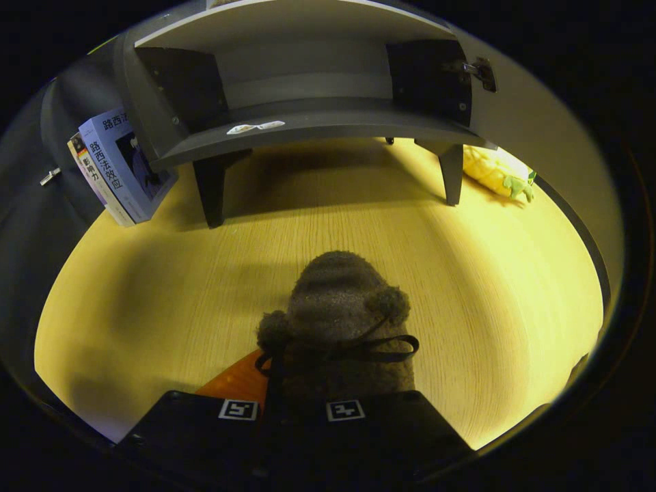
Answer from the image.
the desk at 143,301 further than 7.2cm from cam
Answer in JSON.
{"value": true}
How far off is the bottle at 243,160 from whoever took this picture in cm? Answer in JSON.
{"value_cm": null}
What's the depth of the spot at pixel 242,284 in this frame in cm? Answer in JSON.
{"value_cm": 19.4}
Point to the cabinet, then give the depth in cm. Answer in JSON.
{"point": [293, 89], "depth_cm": 32.4}
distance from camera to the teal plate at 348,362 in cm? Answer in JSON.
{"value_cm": null}
